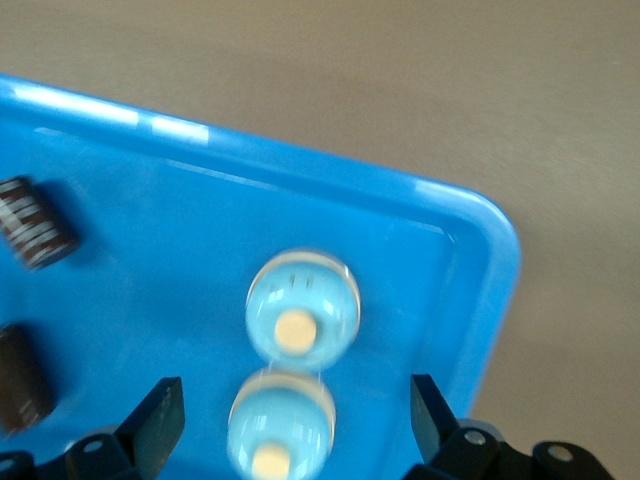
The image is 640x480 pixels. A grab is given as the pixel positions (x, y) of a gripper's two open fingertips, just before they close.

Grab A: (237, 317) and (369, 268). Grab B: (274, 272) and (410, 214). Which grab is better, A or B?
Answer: A

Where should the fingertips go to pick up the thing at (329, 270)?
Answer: [[238, 281], [375, 330]]

